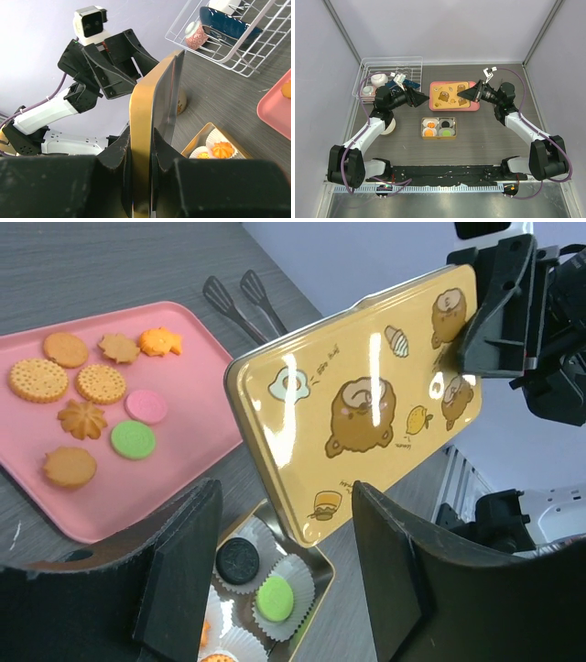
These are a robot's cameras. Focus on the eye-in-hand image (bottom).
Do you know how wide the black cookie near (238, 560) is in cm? 4.7 cm.
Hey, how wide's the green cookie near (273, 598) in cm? 4.2 cm.
